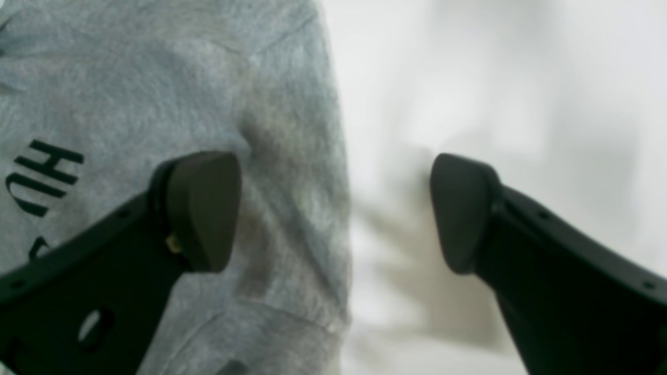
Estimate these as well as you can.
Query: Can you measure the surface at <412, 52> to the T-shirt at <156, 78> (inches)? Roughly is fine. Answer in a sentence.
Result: Going straight from the surface at <412, 52> to the T-shirt at <156, 78> covers 4 inches.
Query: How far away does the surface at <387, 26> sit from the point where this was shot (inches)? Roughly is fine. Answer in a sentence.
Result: Measured from the camera, the surface at <387, 26> is 5 inches away.
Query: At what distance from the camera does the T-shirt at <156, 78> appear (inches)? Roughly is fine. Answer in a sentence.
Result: The T-shirt at <156, 78> lies at roughly 4 inches from the camera.
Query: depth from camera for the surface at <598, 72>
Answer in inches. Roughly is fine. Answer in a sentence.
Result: The distance between the lens and the surface at <598, 72> is 5 inches.
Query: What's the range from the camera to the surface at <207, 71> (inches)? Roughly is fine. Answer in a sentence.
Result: The distance between the camera and the surface at <207, 71> comes out to 4 inches.
